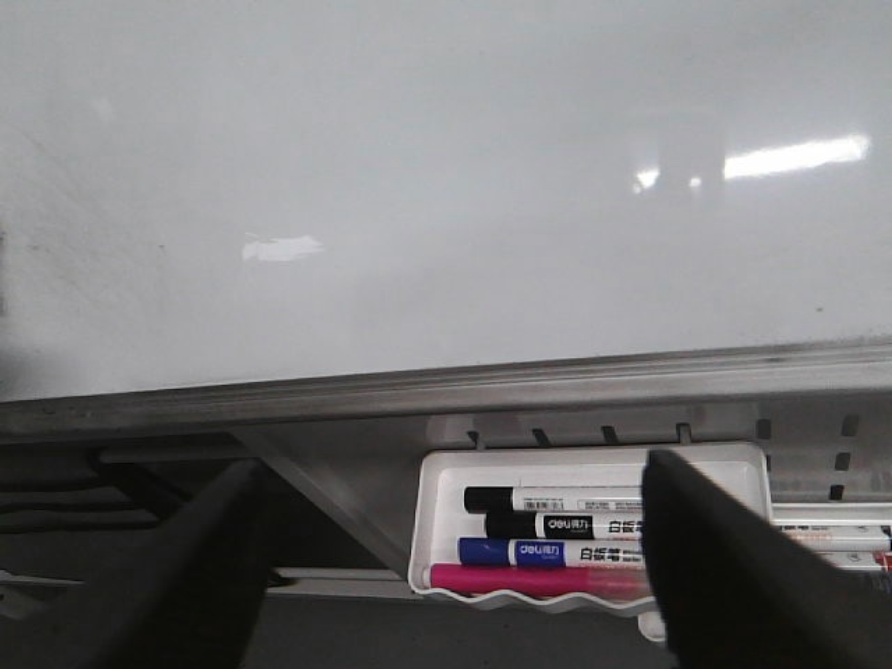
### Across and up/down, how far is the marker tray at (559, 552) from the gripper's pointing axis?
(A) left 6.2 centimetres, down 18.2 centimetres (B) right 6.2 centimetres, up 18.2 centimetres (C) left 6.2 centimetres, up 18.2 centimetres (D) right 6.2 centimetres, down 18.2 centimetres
(D) right 6.2 centimetres, down 18.2 centimetres

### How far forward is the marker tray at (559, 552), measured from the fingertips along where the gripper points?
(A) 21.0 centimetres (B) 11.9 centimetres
(A) 21.0 centimetres

